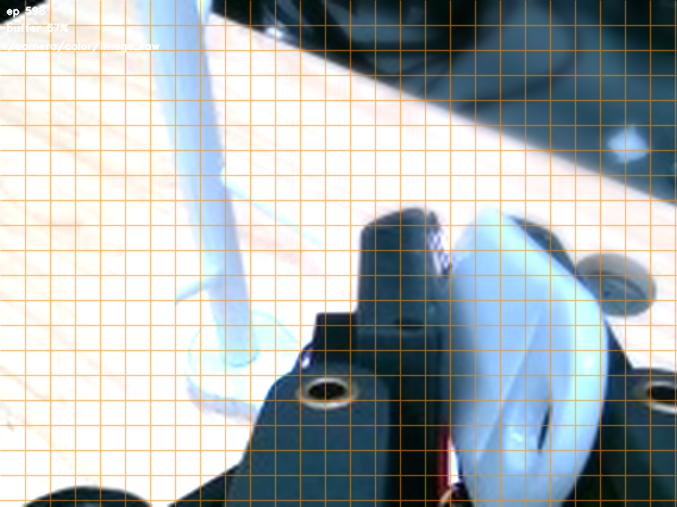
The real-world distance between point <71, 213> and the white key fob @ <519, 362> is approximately 0.47 metres.
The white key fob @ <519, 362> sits 0.08 metres from the camera.
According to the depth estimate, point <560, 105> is 1.57 metres from the camera.
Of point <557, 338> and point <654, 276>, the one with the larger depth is point <654, 276>.
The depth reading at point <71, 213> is 0.50 metres.
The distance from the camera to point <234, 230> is 0.34 metres.
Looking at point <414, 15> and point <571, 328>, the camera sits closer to point <571, 328>.
